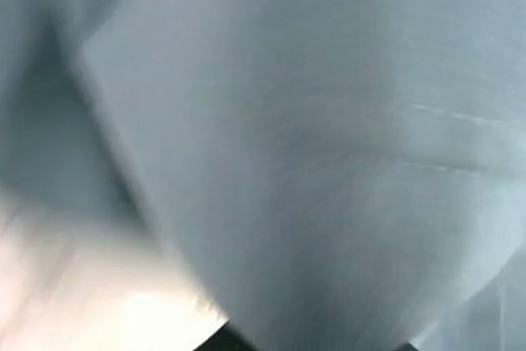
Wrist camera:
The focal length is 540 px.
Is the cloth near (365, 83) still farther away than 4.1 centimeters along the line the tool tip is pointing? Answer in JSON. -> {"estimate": false}
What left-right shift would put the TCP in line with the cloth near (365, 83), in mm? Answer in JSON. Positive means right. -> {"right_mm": 14}
